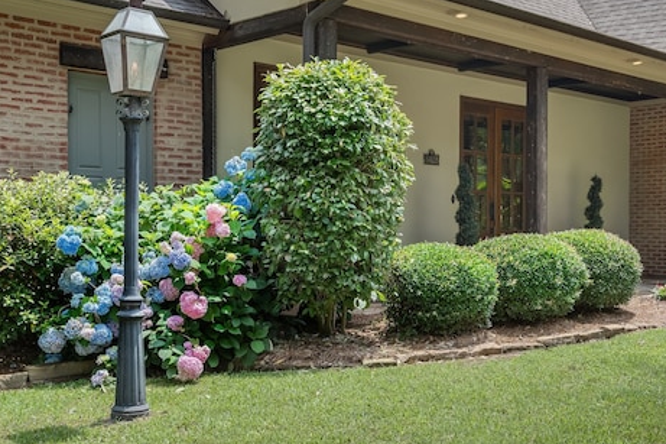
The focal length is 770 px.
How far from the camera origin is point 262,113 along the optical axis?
6178 millimetres

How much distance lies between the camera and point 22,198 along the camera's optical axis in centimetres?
560

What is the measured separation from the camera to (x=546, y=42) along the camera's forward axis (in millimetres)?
9050

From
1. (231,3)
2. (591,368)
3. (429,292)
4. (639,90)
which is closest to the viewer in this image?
(591,368)

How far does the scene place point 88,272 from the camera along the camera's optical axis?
527 cm

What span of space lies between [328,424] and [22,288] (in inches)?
101

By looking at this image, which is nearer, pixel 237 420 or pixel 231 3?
pixel 237 420

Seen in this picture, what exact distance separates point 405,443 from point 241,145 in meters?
5.57

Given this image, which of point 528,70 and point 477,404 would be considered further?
point 528,70

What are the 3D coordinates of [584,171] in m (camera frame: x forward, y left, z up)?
(12.99, -4.30, 0.87)

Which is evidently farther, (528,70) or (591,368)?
(528,70)

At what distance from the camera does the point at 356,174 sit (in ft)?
18.8

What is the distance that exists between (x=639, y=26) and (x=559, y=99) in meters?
1.84

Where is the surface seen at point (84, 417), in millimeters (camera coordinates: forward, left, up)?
(4226, 1329, -1046)

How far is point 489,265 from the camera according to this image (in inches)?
254

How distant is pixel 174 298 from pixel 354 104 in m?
1.92

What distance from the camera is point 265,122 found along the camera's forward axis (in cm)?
602

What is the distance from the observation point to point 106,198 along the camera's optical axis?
6.07 meters

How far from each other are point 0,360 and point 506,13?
18.3ft

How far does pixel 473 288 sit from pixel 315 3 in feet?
9.52

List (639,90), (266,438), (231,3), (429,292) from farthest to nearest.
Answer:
(639,90) → (231,3) → (429,292) → (266,438)

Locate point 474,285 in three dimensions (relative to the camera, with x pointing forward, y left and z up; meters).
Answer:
(6.15, -1.14, -0.51)

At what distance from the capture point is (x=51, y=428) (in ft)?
13.1
